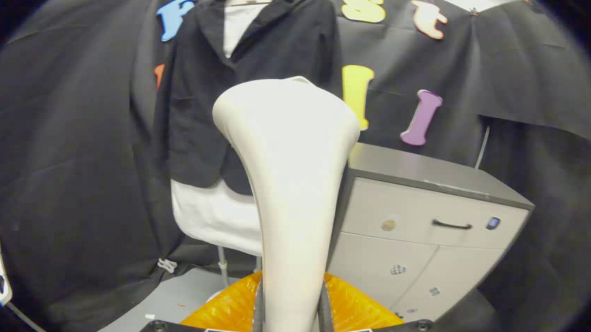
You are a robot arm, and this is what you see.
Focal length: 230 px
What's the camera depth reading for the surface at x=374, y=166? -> Roughly 46.3 cm.
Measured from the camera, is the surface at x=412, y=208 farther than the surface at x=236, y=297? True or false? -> True.
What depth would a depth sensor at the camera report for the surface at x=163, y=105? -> About 50.1 cm.
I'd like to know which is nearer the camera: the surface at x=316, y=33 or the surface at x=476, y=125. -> The surface at x=316, y=33 is closest.
